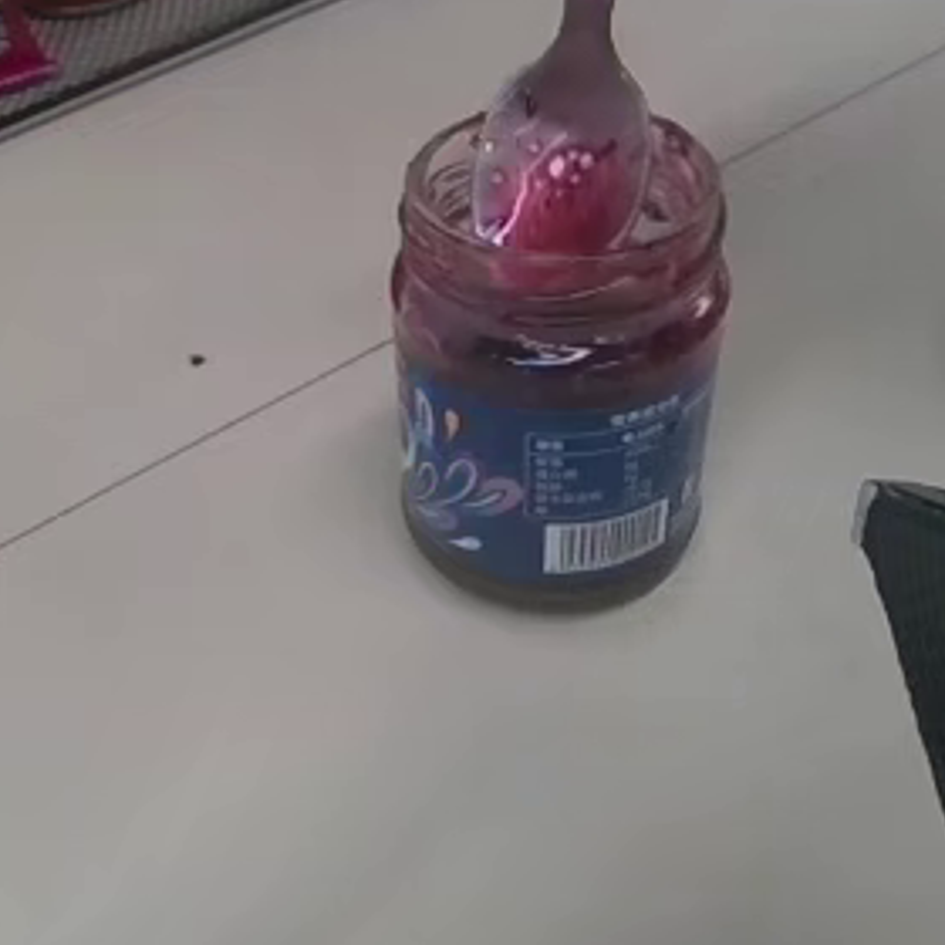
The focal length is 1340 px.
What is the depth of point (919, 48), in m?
0.399
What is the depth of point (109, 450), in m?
0.298
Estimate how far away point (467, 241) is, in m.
0.207
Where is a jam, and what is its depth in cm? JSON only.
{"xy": [551, 372], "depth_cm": 21.2}
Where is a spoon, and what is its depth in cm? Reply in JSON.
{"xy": [565, 136], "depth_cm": 20.7}
